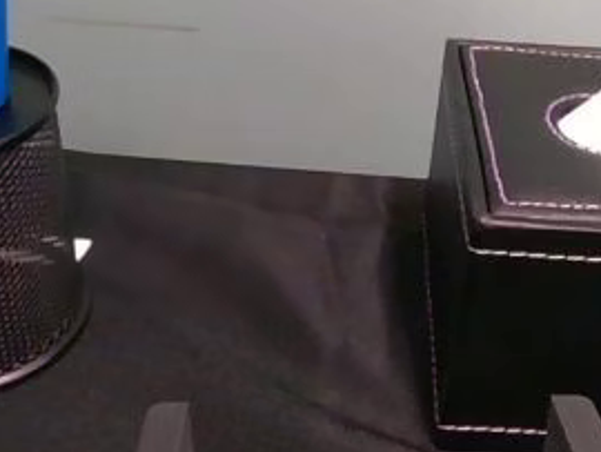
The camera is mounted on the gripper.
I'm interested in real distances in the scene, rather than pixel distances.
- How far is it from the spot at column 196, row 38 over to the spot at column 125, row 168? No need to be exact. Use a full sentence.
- The Euclidean distance from the spot at column 196, row 38 to the spot at column 125, row 168 measures 11 in.
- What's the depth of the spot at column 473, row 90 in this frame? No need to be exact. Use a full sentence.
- The distance from the camera to the spot at column 473, row 90 is 12 in.
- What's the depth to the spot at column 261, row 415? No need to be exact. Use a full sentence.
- The spot at column 261, row 415 has a depth from the camera of 12 in.
